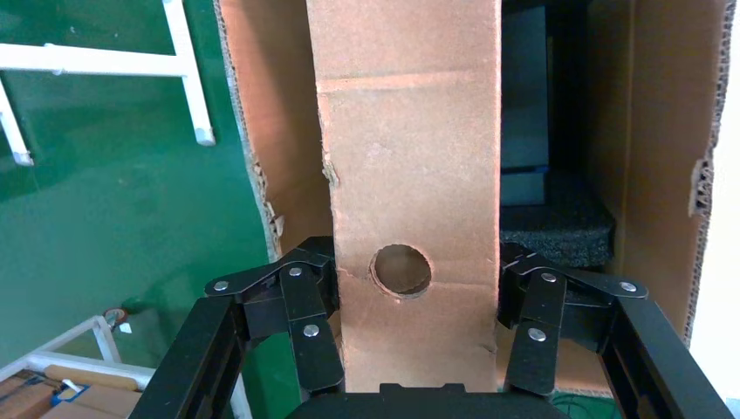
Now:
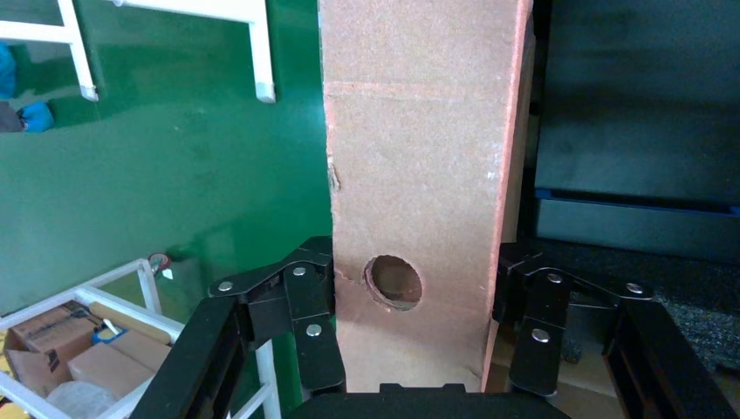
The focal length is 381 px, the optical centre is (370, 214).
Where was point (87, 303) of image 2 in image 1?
[42, 368]
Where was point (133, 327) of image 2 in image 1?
[95, 382]
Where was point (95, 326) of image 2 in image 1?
[54, 389]
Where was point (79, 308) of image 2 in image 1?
[33, 375]
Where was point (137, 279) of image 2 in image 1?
[93, 338]
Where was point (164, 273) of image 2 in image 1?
[121, 328]
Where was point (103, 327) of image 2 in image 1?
[63, 388]
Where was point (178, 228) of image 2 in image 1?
[132, 279]
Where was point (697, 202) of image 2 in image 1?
[510, 170]
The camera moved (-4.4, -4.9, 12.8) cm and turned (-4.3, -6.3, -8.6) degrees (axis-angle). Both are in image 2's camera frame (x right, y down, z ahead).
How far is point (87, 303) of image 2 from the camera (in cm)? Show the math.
In image 1: (42, 368)
Lens distortion: small
With the camera's turn undone = (42, 368) rotated by (4.3, 6.3, 8.6) degrees = (100, 283)
Shift in y = 283 - 303 = -20 px
Pixels from centre = 283 - 214 = 69 px
Depth = (focal length * move down - pixels from centre * move ahead) / shift = (381 * (-4.9) - 69 * 12.8) / (-20) = (-1866.9 - 883.2) / (-20) = -2750.1 / (-20) = 137.5 cm
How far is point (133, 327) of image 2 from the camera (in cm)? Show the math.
In image 1: (95, 382)
Lens distortion: small
With the camera's turn undone = (95, 382) rotated by (4.3, 6.3, 8.6) degrees = (142, 303)
Shift in y = 303 - 327 = -24 px
Pixels from centre = 303 - 214 = 89 px
Depth = (focal length * move down - pixels from centre * move ahead) / shift = (381 * (-4.9) - 89 * 12.8) / (-24) = (-1866.9 - 1139.2) / (-24) = -3006.1 / (-24) = 125.3 cm
